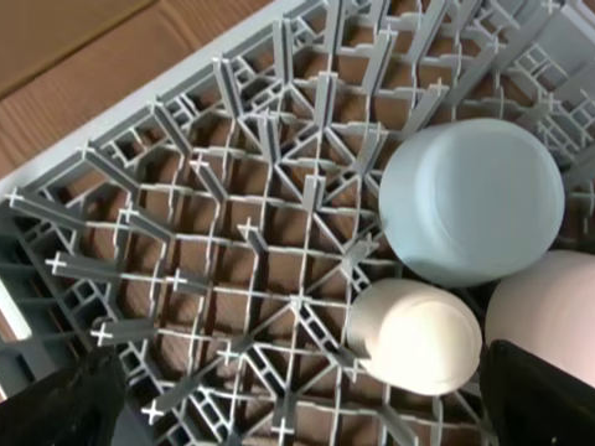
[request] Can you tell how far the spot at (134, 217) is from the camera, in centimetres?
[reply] 26.9 cm.
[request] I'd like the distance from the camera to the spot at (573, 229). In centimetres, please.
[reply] 33.0 cm.
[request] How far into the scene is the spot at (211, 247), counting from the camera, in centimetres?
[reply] 33.1 cm.
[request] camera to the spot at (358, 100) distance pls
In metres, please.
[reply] 0.361 m.
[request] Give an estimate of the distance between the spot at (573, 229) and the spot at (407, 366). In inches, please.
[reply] 8.3 in.
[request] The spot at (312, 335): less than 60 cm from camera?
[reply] Yep.
